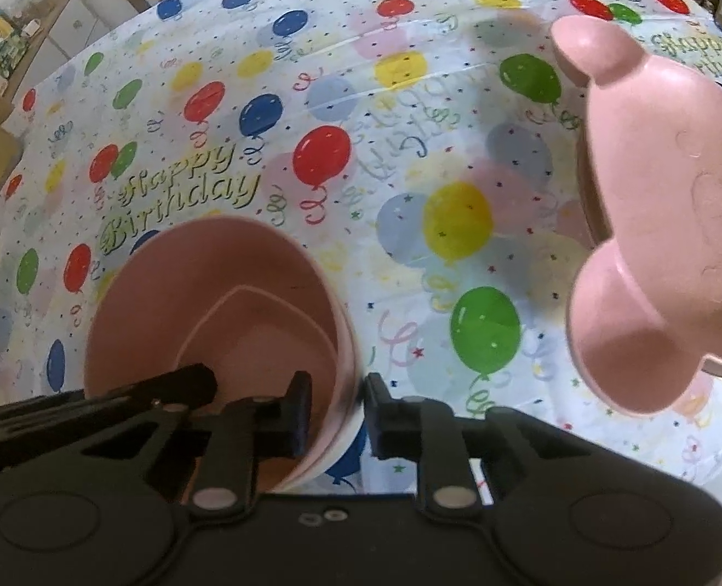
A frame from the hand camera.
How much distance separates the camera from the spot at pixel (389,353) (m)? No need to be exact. 0.22 metres
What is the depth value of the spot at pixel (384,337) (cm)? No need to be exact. 22 centimetres
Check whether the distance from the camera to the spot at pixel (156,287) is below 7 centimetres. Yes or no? no
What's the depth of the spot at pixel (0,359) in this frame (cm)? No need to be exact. 29 centimetres
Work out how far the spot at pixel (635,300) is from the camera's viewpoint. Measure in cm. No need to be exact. 15 centimetres
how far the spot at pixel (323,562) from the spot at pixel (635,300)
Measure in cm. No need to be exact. 17 centimetres
